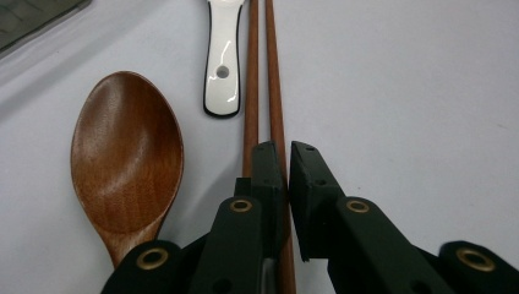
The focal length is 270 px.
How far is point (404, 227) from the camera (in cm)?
11.3
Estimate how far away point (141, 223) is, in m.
0.093
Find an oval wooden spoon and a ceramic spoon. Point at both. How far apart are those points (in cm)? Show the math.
Oval wooden spoon: at (125, 156), depth ≈ 10.3 cm
Ceramic spoon: at (223, 58), depth ≈ 12.8 cm
Offset across the image ≈ 5.8 cm
Depth offset = 12.8 - 10.3 = 2.5 cm
Total distance = sqrt(offset across the image^2 + depth offset^2) = sqrt(5.8^2 + 2.5^2) = 6.3 cm
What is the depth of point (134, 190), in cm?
10.0
